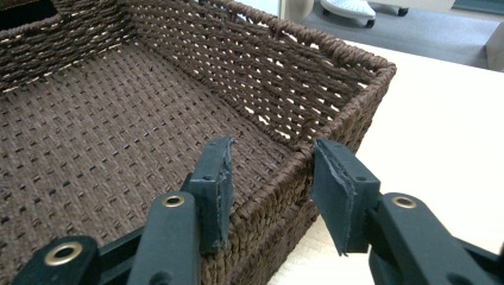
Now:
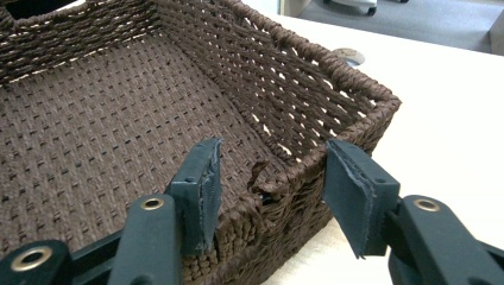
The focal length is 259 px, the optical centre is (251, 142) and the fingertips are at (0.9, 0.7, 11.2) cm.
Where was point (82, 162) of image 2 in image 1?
[83, 172]
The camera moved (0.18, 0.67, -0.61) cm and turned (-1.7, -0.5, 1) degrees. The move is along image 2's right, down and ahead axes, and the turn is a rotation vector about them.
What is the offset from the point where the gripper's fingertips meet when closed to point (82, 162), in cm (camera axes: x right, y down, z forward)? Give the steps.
Match in image 1: (83, 172)
Lens distortion: small
Corrected for the turn = (83, 172) rotated by (1.7, 0.5, -1) degrees = (87, 167)
Disparity in x = 87 - 82 = 5 px, too small to triangulate
Depth ≈ 24.6 cm
Right of the camera = (x - centre x) * depth / focal length = (82 - 251) * 24.6 / 259 = -16.1 cm
Down from the camera = (y - centre y) * depth / focal length = (162 - 142) * 24.6 / 259 = 1.9 cm
Offset = (right, down, depth) - fingertips = (-16.1, 1.9, 24.6) - (0.9, 0.7, 11.2) = (-17.0, 1.2, 13.4) cm
If I closed now, would that point be between the fingertips? no
